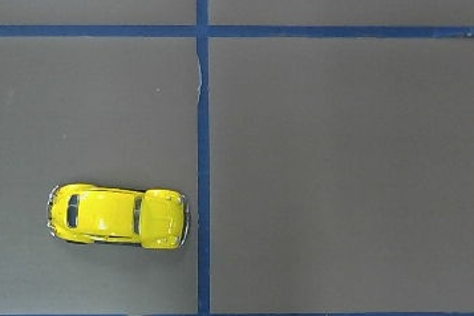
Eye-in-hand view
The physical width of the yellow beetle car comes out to 0.04 metres.
